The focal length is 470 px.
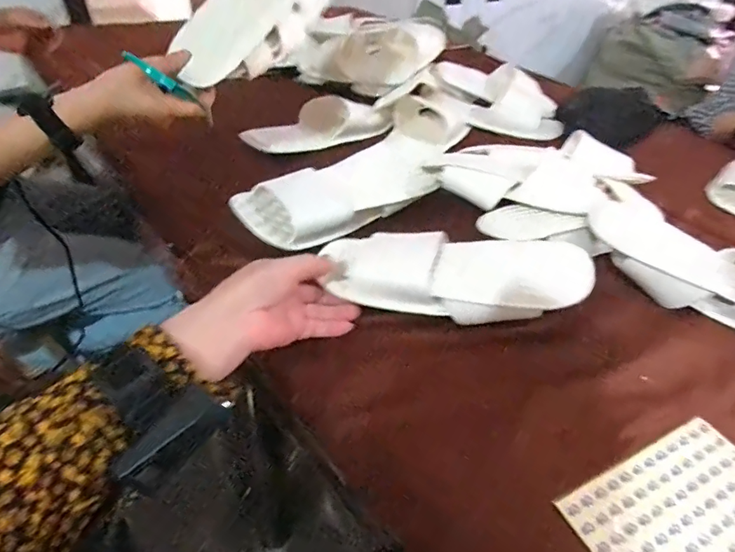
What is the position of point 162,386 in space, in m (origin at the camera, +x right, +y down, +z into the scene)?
(-0.139, 0.075, 0.328)

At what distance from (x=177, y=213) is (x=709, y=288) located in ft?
2.90

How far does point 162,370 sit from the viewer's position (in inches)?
13.00

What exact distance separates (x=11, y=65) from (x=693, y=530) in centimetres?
125.1

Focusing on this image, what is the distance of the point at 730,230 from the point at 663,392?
436mm

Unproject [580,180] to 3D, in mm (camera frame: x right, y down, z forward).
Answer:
(272, -121, 591)

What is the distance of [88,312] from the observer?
93.7 centimetres

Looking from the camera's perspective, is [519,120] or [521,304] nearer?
[521,304]

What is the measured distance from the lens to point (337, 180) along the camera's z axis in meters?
0.58

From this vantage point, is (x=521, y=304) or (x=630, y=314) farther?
(x=630, y=314)

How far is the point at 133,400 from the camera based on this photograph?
0.32m

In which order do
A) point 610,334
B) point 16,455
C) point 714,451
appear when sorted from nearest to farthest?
point 16,455, point 714,451, point 610,334

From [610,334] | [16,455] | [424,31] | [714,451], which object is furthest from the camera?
[424,31]

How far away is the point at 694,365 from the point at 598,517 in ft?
0.70

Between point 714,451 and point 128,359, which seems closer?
point 128,359

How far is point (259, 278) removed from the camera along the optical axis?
0.38 meters

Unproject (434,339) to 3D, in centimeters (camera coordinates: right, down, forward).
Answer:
(6.5, 6.1, 45.3)

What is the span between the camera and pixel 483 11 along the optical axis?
2143 millimetres

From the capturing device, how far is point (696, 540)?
319 millimetres

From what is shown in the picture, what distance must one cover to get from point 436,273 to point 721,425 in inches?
11.09

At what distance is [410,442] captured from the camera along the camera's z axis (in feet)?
1.40

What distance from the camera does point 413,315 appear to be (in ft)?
1.49

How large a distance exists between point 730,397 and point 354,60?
908mm
